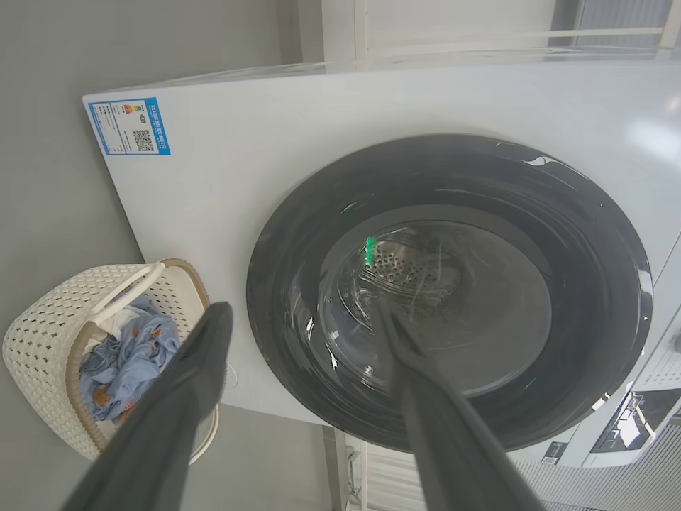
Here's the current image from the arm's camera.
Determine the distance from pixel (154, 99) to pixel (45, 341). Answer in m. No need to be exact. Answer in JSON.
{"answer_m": 0.27}
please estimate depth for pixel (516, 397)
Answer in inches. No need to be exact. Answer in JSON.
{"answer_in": 19}
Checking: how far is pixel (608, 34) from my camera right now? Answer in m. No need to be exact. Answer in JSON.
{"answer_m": 0.86}
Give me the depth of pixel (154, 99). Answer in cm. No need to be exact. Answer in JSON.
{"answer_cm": 36}
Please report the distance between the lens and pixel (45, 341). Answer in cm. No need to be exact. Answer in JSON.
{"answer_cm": 31}
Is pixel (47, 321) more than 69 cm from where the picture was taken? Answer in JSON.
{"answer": false}
